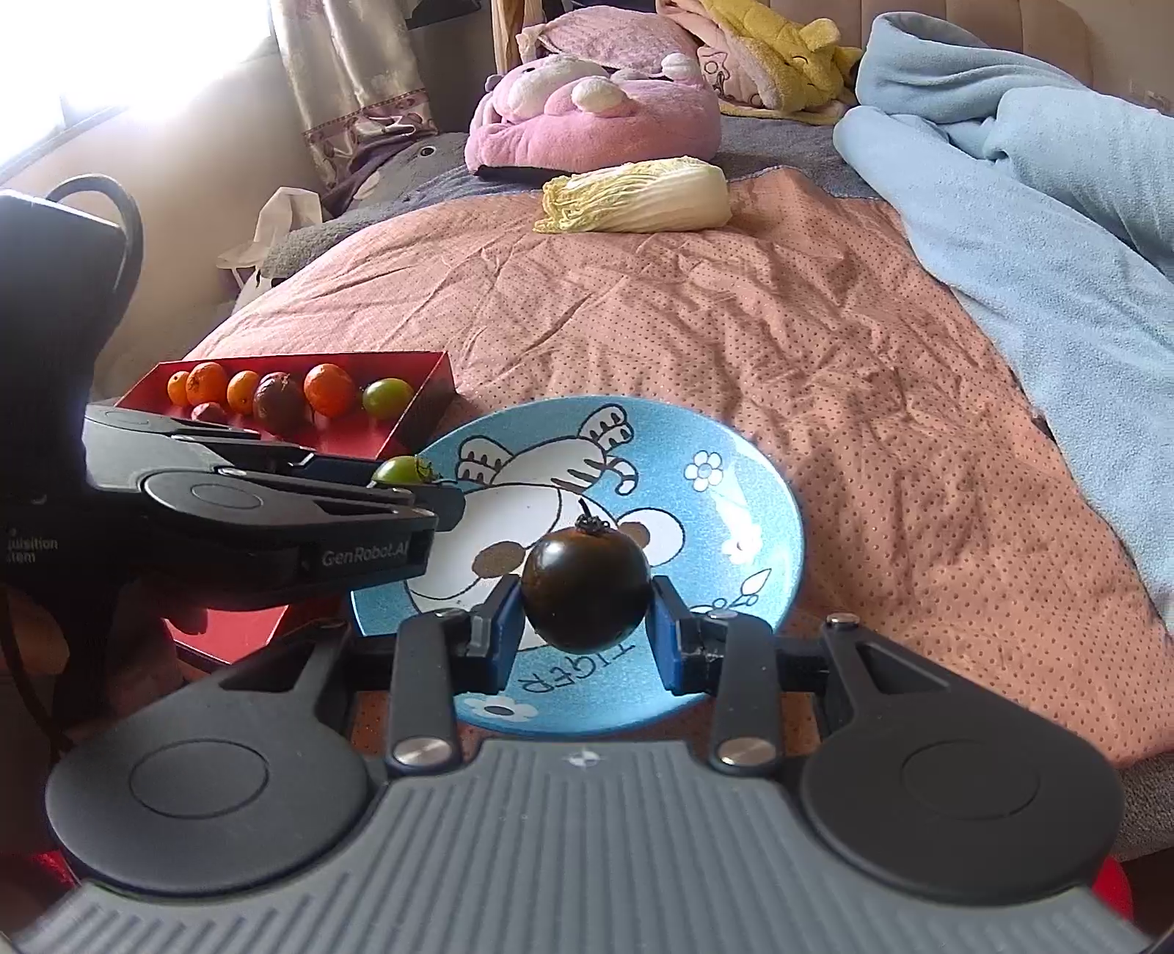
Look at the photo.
If the green tomato at (x=385, y=398) were moved slightly rightward in the frame, would it get farther from the dark tomato at (x=585, y=577) in the image?
(A) no
(B) yes
Answer: A
If image x increased to the left instead, would the x of the green tomato at (x=385, y=398) minus the x of the dark tomato at (x=585, y=577) be positive or negative?
(A) negative
(B) positive
Answer: B
If a gradient fades the image to black at its top edge, which of the dark tomato at (x=585, y=577) or the green tomato at (x=385, y=398) would be dimmed more?
(A) the dark tomato
(B) the green tomato
Answer: B
